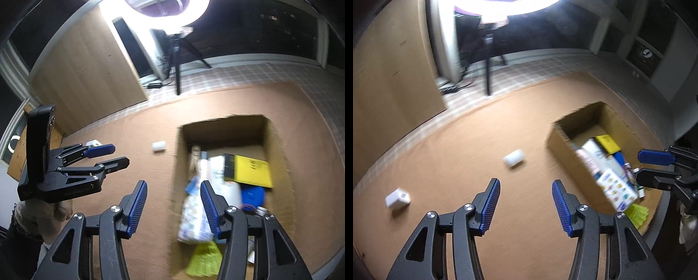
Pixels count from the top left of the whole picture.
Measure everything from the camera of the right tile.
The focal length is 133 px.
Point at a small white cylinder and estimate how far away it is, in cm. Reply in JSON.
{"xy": [514, 157], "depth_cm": 22.6}
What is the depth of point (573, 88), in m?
0.376
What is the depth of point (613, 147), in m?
0.251
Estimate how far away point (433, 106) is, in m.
0.254
